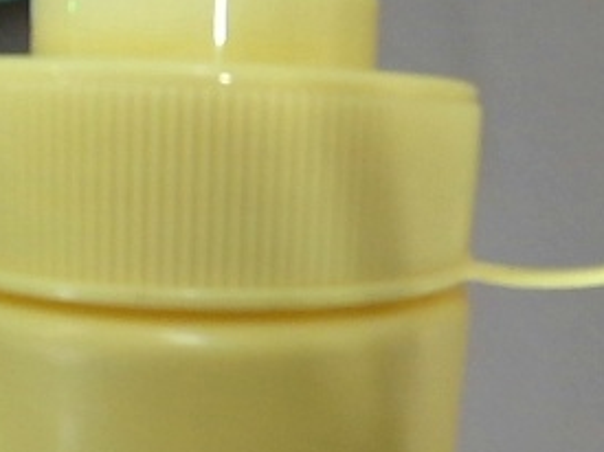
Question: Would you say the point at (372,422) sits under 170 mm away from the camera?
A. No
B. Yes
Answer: B.

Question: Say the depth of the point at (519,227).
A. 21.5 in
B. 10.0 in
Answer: B.

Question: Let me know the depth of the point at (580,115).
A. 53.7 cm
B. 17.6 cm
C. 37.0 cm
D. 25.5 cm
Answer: D.

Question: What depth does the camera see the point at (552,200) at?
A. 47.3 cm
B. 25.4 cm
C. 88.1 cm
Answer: B.

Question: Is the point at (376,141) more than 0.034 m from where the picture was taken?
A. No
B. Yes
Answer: B.

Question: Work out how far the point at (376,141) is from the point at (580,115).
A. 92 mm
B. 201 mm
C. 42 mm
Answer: B.

